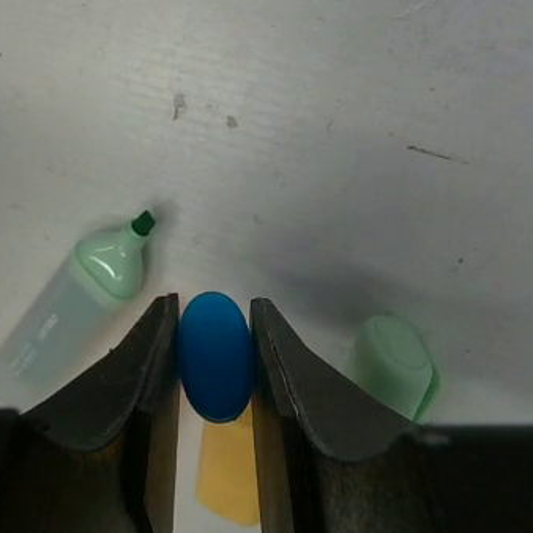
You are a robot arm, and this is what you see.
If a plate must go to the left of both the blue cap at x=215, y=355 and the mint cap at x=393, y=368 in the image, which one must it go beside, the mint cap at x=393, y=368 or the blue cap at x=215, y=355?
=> the blue cap
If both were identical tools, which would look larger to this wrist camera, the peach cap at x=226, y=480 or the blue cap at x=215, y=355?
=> the blue cap
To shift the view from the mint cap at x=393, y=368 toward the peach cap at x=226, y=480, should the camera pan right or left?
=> left
